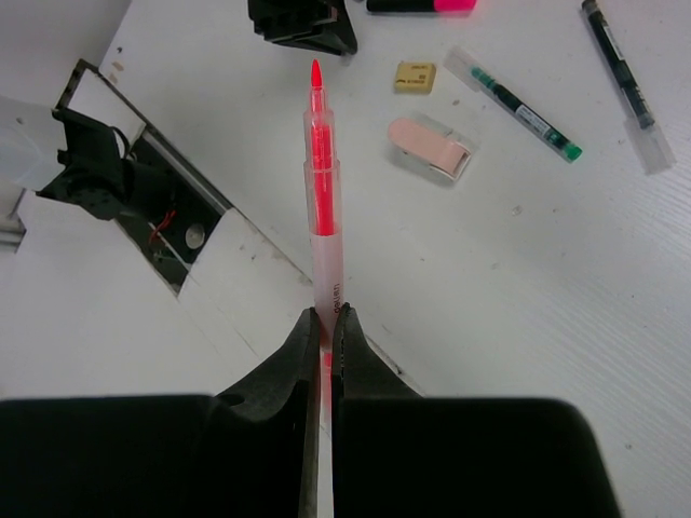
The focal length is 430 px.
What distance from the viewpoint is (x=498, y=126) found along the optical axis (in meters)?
0.342

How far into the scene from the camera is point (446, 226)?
0.355 metres

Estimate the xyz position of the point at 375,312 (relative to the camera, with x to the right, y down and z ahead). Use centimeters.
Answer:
(2.4, 4.5, 37.8)

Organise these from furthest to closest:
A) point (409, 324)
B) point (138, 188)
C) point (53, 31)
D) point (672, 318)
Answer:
point (53, 31), point (138, 188), point (409, 324), point (672, 318)

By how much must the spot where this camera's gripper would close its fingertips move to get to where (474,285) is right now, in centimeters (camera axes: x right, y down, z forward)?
(10.6, -0.1, 19.0)

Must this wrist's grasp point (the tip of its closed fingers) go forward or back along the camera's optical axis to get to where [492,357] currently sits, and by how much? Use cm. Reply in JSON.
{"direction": "forward", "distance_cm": 17.8}

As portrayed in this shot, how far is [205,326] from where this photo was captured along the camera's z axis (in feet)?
1.560

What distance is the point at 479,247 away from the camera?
0.340m

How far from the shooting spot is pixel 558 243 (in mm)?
312

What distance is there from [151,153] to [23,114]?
7.59 inches

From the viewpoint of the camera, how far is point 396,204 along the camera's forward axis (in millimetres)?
378

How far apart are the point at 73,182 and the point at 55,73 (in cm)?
37.5

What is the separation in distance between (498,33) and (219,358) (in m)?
0.410

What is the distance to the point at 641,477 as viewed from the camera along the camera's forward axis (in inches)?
10.82

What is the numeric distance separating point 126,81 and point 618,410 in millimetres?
685

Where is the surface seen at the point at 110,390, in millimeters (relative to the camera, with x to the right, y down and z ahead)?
(-307, 166, 548)

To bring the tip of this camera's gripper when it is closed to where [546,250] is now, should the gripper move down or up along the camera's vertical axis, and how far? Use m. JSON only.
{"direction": "up", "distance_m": 0.027}

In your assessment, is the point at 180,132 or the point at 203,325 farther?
the point at 180,132

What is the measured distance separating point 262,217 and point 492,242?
0.777 ft

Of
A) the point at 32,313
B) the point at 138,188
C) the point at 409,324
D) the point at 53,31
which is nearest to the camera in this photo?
the point at 409,324

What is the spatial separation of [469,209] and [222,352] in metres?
0.294

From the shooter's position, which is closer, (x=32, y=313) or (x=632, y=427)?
(x=632, y=427)

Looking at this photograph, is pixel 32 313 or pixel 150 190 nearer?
pixel 150 190

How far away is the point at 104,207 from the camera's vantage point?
0.438 meters

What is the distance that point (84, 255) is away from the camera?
0.607m

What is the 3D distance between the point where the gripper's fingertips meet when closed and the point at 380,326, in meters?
0.231

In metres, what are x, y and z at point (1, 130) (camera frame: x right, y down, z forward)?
(-0.279, -0.106, 0.340)
